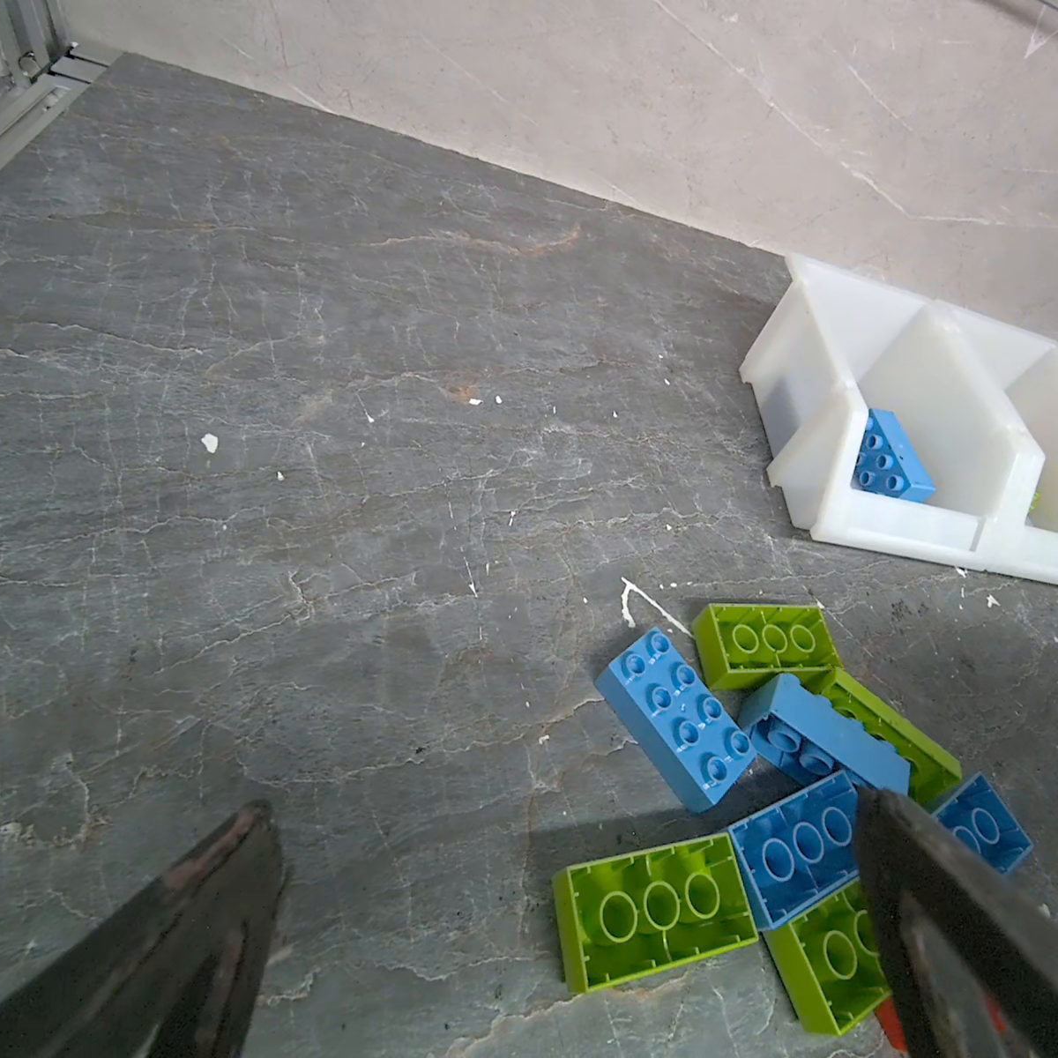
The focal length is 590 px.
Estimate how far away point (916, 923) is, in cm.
7.1
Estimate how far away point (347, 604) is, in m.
0.246
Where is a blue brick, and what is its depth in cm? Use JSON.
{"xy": [698, 747], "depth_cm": 23.7}
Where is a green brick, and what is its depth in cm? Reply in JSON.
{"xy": [751, 641], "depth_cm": 27.3}
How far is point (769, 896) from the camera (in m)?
0.213
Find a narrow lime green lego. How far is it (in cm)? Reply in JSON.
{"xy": [651, 909], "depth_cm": 20.4}
